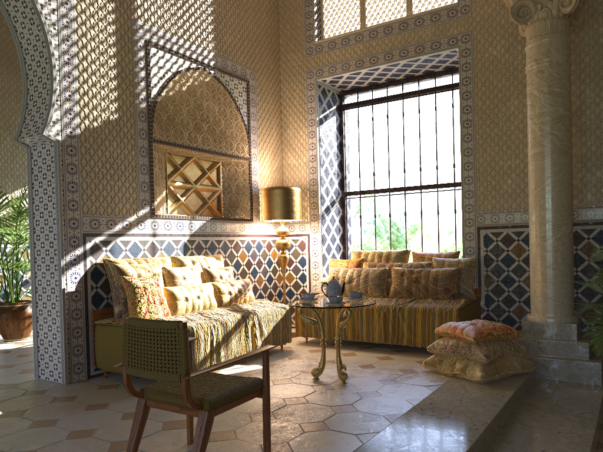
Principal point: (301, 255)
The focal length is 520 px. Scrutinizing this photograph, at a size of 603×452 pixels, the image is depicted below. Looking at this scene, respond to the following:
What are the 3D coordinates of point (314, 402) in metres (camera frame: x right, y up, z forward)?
(0.14, -1.59, 5.64)

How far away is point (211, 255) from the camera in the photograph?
8.82 metres

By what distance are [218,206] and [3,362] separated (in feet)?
14.1

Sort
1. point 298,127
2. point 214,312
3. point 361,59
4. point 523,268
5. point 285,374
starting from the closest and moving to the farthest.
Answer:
point 285,374 < point 214,312 < point 523,268 < point 361,59 < point 298,127

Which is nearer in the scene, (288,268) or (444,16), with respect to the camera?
(444,16)

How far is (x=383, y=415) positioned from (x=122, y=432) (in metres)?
2.50

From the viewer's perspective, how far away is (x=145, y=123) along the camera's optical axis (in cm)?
779

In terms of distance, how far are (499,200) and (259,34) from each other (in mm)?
5565

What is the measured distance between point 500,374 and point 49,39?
22.7ft

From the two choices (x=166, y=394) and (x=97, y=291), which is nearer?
(x=166, y=394)

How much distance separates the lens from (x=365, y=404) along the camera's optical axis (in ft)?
18.2

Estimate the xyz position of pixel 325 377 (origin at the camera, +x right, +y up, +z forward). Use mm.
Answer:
(314, -1573, 6694)

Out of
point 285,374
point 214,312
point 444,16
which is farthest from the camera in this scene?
point 444,16

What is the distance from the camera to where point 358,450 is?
4293 millimetres

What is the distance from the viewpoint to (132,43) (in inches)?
300

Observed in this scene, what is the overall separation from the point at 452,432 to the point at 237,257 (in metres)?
5.72

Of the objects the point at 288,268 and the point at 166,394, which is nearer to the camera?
the point at 166,394

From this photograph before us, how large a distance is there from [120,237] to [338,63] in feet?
17.8

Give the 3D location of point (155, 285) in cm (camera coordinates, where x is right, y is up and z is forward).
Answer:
(-197, -40, 702)

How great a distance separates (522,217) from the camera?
8311mm

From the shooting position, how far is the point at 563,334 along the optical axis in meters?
7.15

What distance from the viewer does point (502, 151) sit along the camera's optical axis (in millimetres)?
8446

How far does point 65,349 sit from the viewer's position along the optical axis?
21.7 ft
